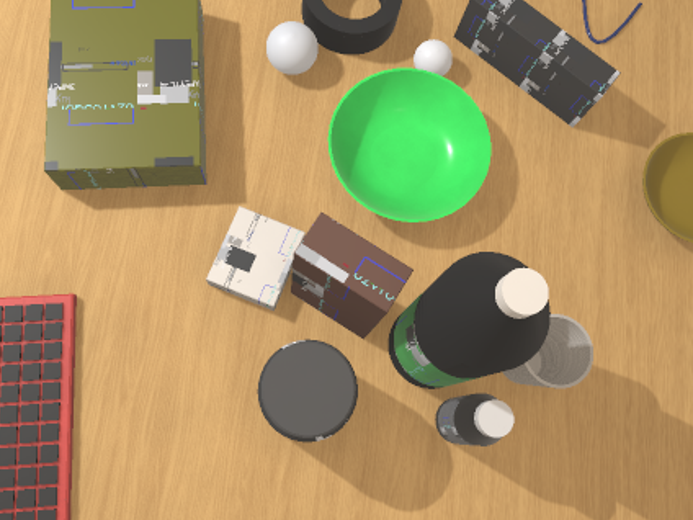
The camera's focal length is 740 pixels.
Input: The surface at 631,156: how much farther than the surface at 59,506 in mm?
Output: 141 mm
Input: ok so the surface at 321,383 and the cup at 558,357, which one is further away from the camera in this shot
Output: the cup at 558,357
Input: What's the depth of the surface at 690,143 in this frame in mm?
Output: 823 mm
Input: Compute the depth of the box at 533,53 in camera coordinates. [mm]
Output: 776 mm
